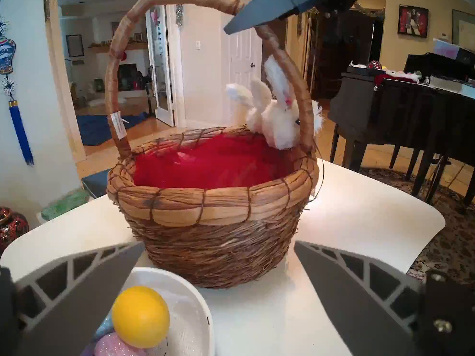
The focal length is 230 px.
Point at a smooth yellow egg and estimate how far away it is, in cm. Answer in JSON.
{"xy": [141, 314], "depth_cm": 15.0}
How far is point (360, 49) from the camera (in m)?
3.944
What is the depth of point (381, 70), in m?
1.013
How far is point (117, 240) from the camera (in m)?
0.324
